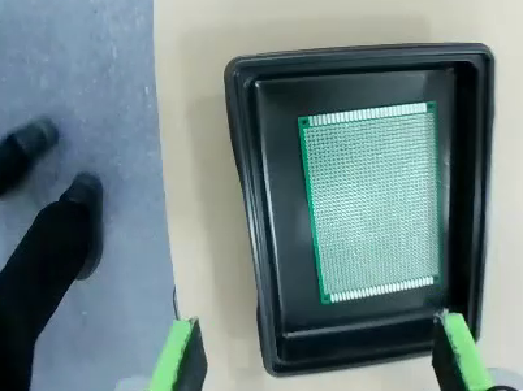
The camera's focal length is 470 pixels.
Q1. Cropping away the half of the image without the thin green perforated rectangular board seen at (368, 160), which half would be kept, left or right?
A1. right

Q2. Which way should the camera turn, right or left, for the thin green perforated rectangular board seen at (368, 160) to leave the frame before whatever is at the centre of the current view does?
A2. left

